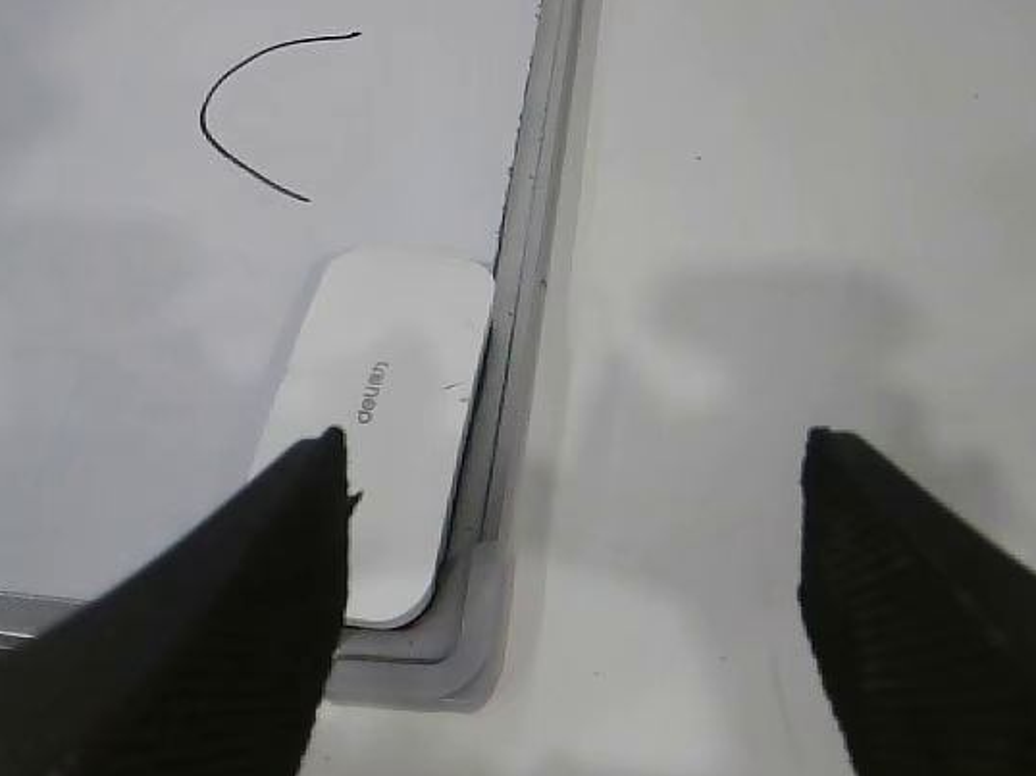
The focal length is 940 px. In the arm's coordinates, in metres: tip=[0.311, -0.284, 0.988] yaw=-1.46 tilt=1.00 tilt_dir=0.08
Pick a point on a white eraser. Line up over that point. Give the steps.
White eraser: at (388, 357)
Going straight down, the gripper lands at: (530, 741)
Gap right in the image: about -0.051 m
Gap up in the image: about 0.115 m
Image right, in the arm's axes = (cos(yaw), sin(yaw)) = (cos(-1.46), sin(-1.46)) = (0.111, -0.994)
Image up, in the arm's axes = (-sin(yaw), cos(yaw)) = (0.994, 0.111)
Move = gap right * image right + gap up * image up = -0.051 * (0.111, -0.994) + 0.115 * (0.994, 0.111) = (0.109, 0.063) m
Target = tip + move = (0.311, -0.284) + (0.109, 0.063) = (0.420, -0.221) m
Distance to move = sqrt(0.109^2 + 0.063^2) = 0.126 m
Lined up before the move (within 0.02 m)? 0.126 >= 0.02, so no
